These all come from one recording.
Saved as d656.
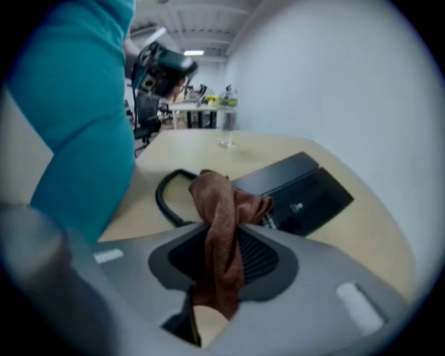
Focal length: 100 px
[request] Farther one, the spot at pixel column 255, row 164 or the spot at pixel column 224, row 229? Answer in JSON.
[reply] {"answer": "spot at pixel column 255, row 164"}
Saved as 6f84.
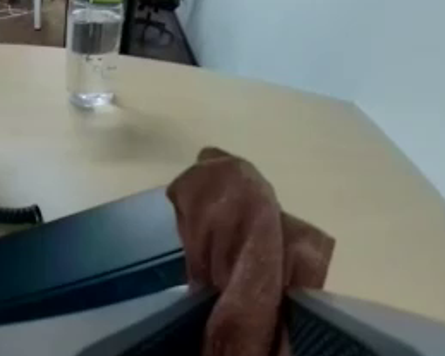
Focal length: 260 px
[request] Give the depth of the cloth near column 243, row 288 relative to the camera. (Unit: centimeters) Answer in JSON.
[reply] {"answer_cm": 8.9}
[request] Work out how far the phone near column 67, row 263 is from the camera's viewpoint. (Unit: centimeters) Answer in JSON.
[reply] {"answer_cm": 12.8}
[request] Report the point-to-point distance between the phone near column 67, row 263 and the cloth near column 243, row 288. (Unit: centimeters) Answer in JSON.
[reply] {"answer_cm": 9.8}
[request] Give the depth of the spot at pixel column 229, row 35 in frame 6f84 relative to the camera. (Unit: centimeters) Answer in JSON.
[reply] {"answer_cm": 166.3}
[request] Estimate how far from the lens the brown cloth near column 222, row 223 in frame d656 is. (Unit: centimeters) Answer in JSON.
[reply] {"answer_cm": 8.9}
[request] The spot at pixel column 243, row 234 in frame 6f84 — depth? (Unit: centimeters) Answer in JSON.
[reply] {"answer_cm": 10.2}
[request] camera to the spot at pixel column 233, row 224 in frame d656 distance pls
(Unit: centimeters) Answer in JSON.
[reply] {"answer_cm": 9.1}
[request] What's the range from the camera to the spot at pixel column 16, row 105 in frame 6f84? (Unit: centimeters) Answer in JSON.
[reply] {"answer_cm": 28.0}
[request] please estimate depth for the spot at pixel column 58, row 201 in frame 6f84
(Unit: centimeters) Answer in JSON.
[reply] {"answer_cm": 21.9}
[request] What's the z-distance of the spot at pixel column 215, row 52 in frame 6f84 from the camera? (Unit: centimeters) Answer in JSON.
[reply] {"answer_cm": 189.7}
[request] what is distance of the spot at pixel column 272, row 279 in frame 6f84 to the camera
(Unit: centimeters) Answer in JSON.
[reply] {"answer_cm": 9.0}
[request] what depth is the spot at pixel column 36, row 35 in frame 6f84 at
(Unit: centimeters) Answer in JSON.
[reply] {"answer_cm": 191.6}
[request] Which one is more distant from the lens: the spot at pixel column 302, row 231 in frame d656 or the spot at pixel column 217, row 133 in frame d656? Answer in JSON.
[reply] {"answer": "spot at pixel column 217, row 133 in frame d656"}
